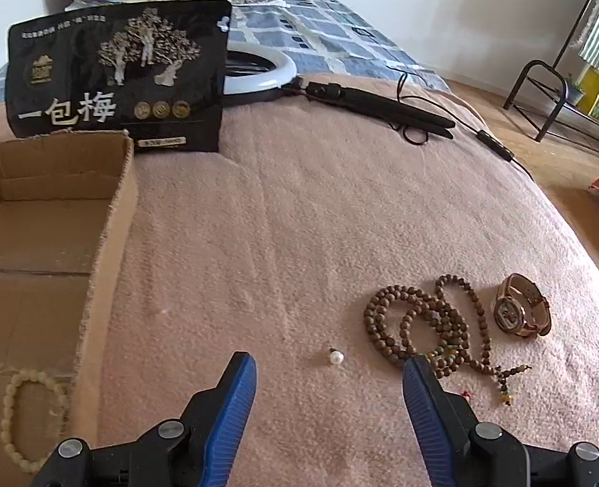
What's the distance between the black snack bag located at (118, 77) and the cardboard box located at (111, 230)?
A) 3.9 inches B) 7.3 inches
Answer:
B) 7.3 inches
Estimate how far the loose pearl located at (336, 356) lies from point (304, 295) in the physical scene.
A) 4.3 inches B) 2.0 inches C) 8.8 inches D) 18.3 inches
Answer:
B) 2.0 inches
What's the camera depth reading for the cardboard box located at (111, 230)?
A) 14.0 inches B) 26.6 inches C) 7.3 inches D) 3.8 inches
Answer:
C) 7.3 inches
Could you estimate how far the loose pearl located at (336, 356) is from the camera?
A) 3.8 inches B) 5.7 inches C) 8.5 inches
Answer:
C) 8.5 inches
